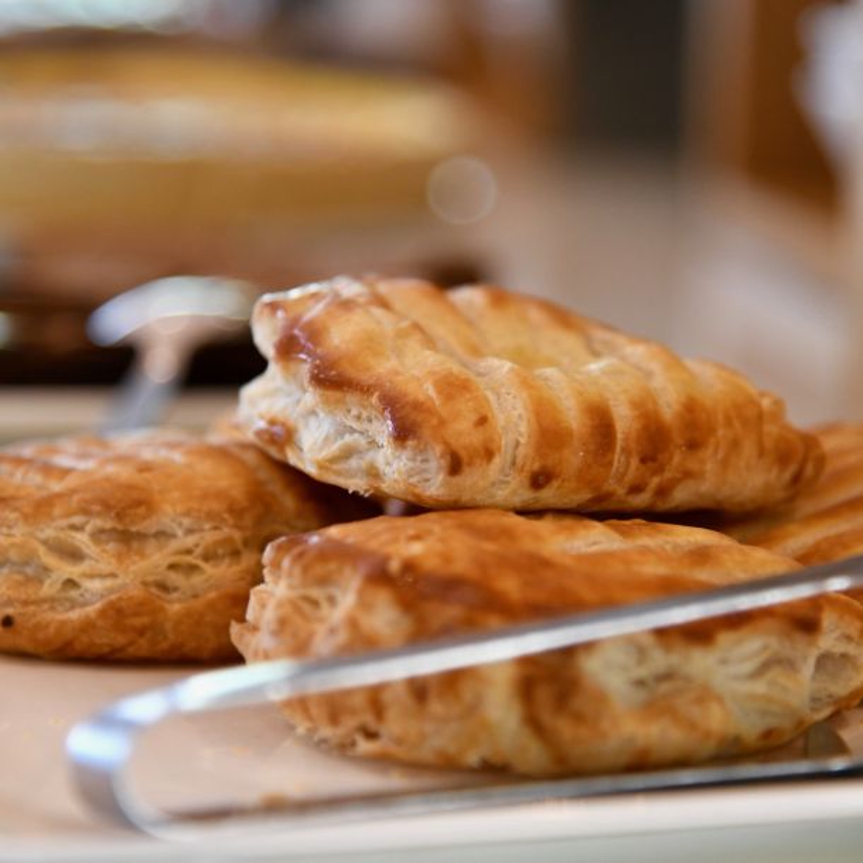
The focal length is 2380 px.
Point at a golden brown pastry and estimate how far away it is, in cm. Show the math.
Pixel: (507, 405)
Edge pixels: (269, 367), (817, 456)
Size in pixels = √((817 - 269)² + (456 - 367)²) = 555 px
Actual size ≈ 11.0 cm
Distance from the camera = focal length × actual size / size in pixels = 2380 × 11.0 / 555 = 47.2 cm
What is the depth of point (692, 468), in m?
0.47
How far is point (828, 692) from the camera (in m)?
0.44
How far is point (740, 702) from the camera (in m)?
0.43
